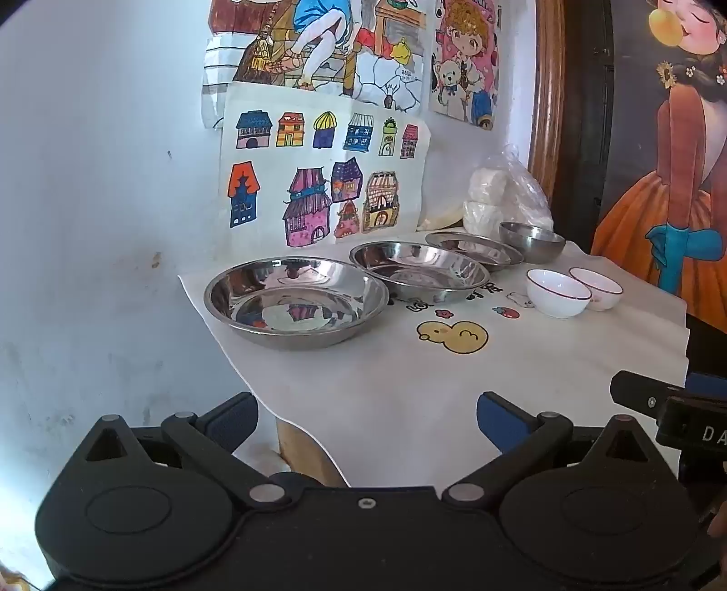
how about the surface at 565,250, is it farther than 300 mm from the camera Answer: yes
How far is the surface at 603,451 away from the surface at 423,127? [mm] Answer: 602 mm
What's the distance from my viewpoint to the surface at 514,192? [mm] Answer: 596 mm
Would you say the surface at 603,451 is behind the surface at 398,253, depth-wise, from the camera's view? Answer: no
